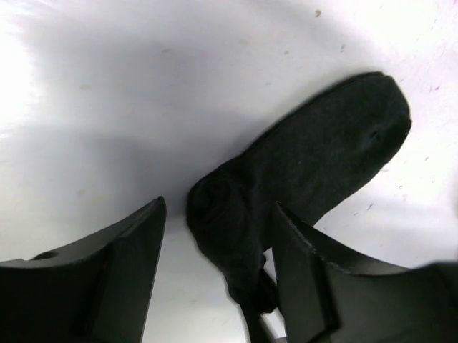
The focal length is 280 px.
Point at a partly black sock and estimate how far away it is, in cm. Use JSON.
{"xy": [326, 149], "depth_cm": 17.5}
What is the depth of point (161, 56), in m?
0.117
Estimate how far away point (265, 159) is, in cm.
16.1
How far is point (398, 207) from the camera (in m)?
0.261
